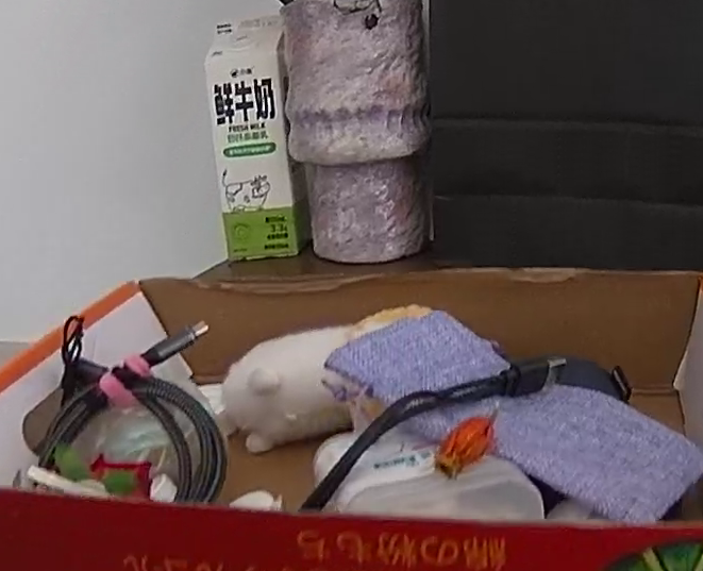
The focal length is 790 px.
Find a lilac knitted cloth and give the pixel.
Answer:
(607, 448)

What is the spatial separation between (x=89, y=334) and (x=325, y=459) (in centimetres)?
18.1

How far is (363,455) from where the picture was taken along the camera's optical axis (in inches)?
11.14

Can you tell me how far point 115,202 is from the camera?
3.155 feet

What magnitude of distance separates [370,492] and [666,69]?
451 mm

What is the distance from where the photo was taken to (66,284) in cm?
103.7

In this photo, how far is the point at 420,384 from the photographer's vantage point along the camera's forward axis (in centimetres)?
30.5

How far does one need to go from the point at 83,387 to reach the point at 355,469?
160mm

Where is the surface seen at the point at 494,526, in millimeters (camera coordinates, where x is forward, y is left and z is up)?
(195, -36, -62)

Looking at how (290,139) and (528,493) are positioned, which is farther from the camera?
(290,139)

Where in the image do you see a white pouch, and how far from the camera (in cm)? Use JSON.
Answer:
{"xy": [438, 490], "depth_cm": 24.3}

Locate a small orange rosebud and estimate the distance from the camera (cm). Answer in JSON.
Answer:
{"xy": [469, 444], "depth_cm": 25.1}

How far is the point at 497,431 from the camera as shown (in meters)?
0.277

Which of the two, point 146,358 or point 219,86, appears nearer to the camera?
point 146,358

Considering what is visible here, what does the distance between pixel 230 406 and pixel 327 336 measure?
0.059m

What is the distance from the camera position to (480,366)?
332 mm

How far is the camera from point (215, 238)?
91.2 cm

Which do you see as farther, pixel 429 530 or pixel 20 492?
pixel 20 492

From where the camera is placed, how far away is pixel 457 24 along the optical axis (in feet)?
2.043

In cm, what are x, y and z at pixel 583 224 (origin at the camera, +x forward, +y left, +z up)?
(61.7, -18.4, 5.2)
